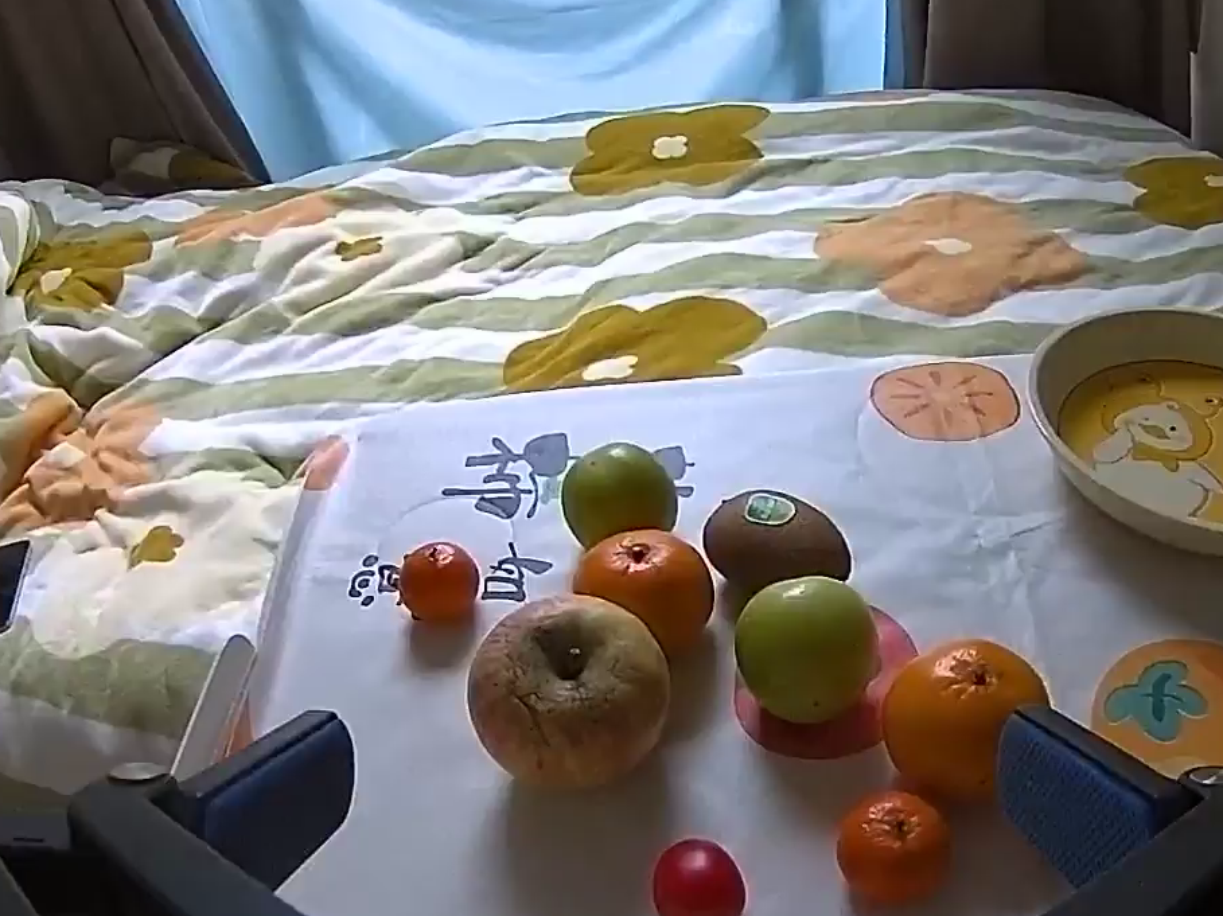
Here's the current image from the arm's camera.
> Set the gripper width for the large russet apple at x=568, y=683: how wide is it? Tell me briefly.
Close to 7.1 cm.
> Width of the green apple at x=807, y=635 please. Tell me briefly.
Looks like 5.3 cm.
> which is nearer, the brown kiwi at x=762, y=537 or the green apple at x=807, y=635
Tell me briefly.
The green apple, by the look of it.
> Depth reading at the bowl at x=1203, y=428? Tell me briefly.
Roughly 48.6 cm from the viewpoint.
